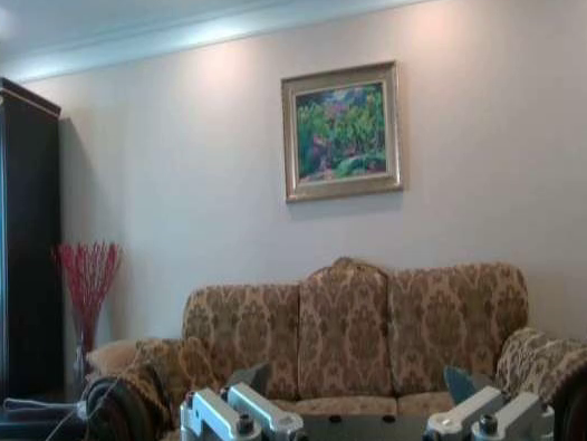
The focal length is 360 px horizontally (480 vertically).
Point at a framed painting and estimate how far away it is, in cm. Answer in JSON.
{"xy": [340, 131], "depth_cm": 244.5}
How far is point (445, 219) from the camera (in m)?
2.33
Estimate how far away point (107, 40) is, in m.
2.79
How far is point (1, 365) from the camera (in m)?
2.30
